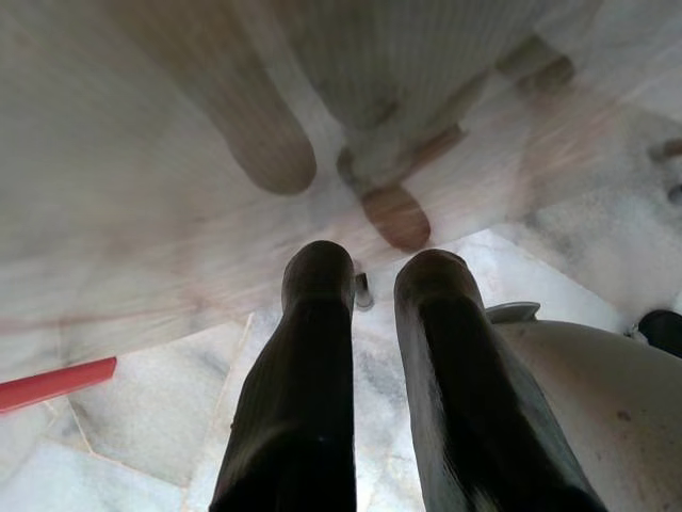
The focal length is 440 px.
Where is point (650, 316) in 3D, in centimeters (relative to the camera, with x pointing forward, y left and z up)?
(61.0, -44.4, -8.7)

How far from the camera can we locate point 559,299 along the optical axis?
625 mm

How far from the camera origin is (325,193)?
0.359 ft

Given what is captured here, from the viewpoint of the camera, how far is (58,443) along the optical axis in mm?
702

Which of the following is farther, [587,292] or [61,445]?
[61,445]

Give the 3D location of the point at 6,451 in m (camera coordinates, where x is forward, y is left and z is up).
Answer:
(0.713, 0.563, -0.328)

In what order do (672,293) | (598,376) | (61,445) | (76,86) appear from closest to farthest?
(76,86), (598,376), (672,293), (61,445)

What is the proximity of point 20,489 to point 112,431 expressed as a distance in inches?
7.59

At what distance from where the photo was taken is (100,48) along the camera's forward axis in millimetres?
83

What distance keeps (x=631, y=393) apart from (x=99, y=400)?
764 mm

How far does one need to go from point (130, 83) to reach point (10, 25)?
0.96 inches

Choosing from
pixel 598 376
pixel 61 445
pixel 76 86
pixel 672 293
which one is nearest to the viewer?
pixel 76 86

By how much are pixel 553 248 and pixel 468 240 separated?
124 millimetres

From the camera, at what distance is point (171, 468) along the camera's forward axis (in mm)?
684

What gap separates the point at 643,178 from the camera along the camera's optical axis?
0.62 meters

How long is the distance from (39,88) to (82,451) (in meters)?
0.80

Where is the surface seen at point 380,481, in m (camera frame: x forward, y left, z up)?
(0.653, -0.058, -0.347)

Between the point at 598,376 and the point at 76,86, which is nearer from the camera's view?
the point at 76,86

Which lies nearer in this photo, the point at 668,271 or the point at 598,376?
the point at 598,376

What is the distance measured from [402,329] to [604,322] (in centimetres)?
63.9

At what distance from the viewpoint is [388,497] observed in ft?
2.14

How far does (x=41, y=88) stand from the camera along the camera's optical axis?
88mm

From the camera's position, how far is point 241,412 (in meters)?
0.07
